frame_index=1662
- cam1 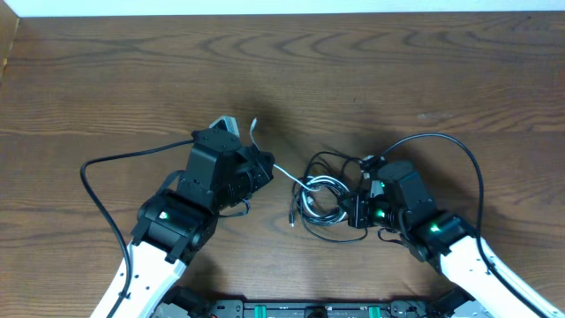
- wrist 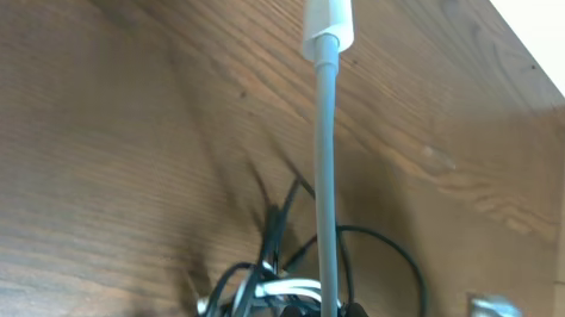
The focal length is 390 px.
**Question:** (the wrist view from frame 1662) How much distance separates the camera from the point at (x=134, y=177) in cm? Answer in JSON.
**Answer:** {"answer_cm": 28.4}

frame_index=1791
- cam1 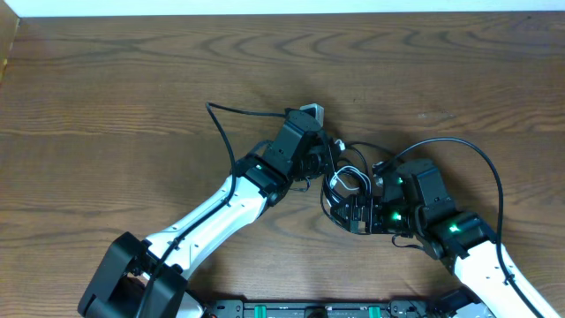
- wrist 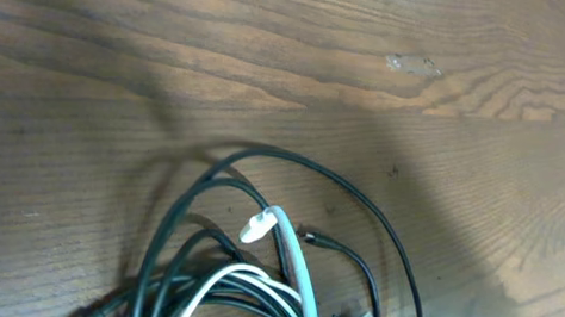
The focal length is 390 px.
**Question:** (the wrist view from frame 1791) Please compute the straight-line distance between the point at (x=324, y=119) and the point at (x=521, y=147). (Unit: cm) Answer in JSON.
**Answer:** {"answer_cm": 31.3}

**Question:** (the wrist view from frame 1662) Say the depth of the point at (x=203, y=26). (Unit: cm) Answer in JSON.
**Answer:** {"answer_cm": 32.3}

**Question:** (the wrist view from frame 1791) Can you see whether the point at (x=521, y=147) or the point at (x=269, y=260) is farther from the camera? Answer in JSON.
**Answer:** {"answer": "point at (x=521, y=147)"}

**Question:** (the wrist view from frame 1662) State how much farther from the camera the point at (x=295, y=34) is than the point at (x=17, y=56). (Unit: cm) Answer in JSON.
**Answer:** {"answer_cm": 13.7}

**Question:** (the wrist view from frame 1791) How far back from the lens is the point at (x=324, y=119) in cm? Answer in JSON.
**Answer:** {"answer_cm": 28.0}

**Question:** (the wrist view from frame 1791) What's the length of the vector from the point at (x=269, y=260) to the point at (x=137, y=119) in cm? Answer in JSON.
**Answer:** {"answer_cm": 11.1}

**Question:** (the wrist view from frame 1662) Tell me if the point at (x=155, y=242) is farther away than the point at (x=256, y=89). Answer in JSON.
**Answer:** {"answer": false}

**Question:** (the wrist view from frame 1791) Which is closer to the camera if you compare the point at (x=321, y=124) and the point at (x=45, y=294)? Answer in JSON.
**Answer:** {"answer": "point at (x=45, y=294)"}

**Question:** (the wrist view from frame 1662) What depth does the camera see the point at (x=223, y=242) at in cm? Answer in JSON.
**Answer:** {"answer_cm": 32.6}

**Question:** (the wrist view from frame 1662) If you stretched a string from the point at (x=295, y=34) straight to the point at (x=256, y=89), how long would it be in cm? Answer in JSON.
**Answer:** {"answer_cm": 7.4}

